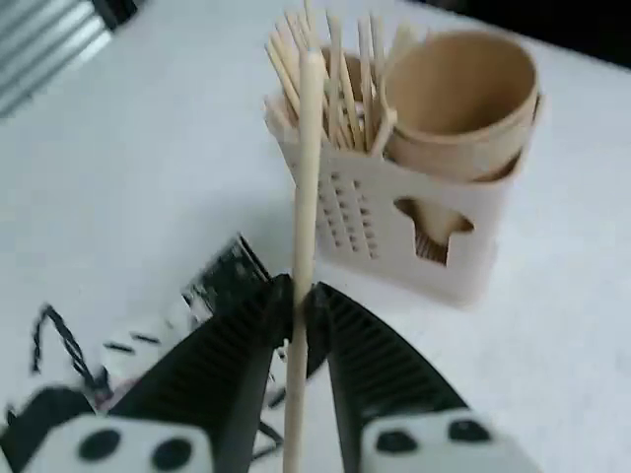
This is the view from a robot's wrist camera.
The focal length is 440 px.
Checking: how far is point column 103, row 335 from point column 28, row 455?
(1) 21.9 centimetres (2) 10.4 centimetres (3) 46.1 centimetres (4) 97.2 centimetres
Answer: 2
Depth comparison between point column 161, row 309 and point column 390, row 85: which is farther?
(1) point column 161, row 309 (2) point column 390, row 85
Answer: 1
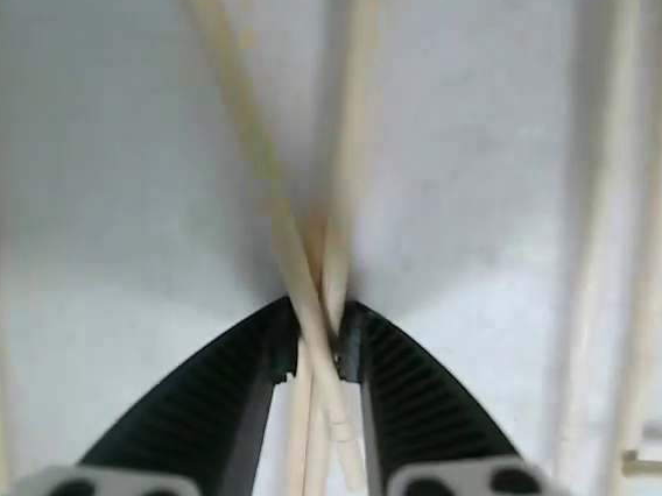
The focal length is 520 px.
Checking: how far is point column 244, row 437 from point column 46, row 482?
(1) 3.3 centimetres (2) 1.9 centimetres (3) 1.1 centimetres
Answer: 1
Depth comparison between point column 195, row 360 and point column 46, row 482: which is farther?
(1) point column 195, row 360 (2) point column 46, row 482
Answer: 1
